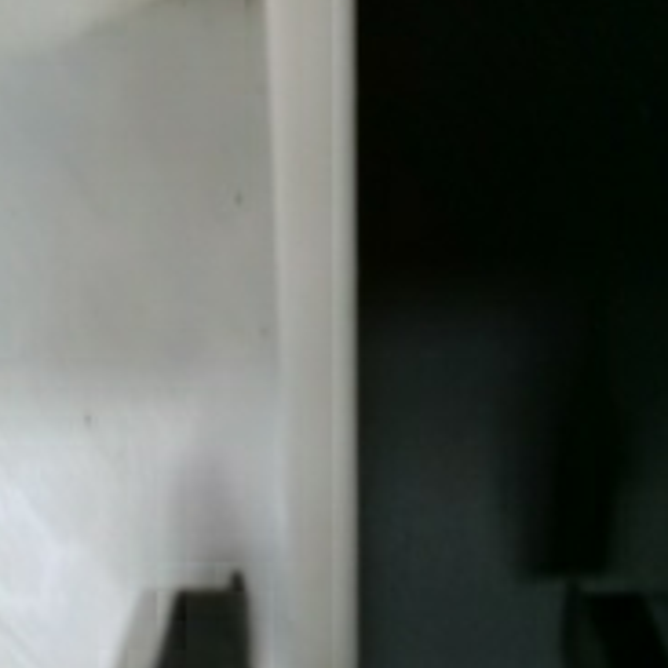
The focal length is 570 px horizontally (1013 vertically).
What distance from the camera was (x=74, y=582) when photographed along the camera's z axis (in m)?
0.126

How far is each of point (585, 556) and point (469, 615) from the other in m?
0.026

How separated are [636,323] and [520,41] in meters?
0.040

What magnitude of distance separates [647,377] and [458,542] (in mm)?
43

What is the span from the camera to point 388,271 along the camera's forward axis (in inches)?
4.41

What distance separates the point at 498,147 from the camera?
0.348ft

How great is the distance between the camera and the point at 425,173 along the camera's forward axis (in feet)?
0.353

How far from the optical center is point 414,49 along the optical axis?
0.337 ft

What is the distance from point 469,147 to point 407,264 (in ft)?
0.056

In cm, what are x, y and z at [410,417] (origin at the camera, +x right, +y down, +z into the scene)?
(1.6, 1.0, 11.8)

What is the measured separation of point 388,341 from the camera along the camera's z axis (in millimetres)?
115

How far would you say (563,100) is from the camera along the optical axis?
0.104 meters

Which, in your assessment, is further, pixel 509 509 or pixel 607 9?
pixel 509 509

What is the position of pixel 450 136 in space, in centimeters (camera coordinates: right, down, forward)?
(2.2, -2.1, 10.6)

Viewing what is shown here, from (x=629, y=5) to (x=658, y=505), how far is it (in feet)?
0.196

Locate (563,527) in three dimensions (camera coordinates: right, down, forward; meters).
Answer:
(0.049, 0.023, 0.122)

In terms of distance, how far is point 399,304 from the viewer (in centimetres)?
11.3

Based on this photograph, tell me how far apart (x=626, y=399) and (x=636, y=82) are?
3.6 cm

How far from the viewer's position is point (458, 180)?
4.24 inches
